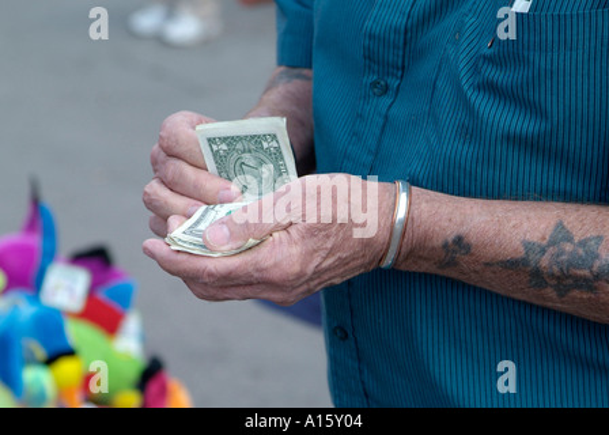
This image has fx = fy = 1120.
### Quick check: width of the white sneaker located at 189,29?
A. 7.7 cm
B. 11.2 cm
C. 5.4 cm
B

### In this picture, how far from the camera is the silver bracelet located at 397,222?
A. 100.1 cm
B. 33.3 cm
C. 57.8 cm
A

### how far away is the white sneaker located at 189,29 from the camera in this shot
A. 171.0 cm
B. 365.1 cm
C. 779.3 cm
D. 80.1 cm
B

